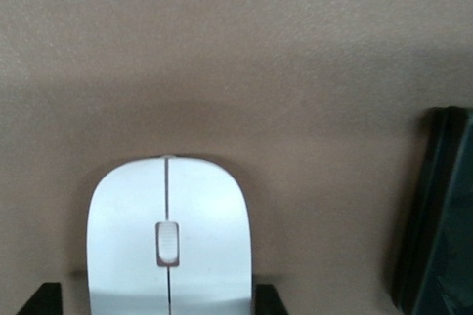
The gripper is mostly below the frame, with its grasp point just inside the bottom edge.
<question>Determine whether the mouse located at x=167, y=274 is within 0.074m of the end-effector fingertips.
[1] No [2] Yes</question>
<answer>2</answer>
